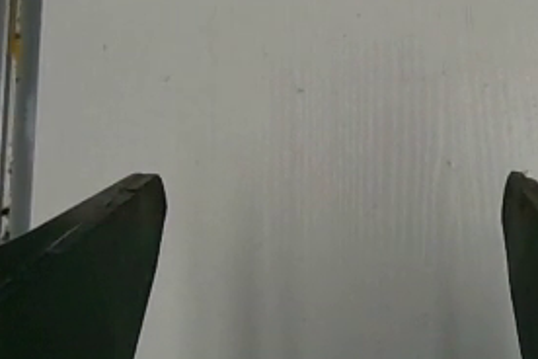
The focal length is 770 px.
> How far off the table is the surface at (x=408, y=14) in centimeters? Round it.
roughly 0 cm
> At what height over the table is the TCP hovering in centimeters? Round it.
roughly 16 cm
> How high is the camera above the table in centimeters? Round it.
roughly 31 cm
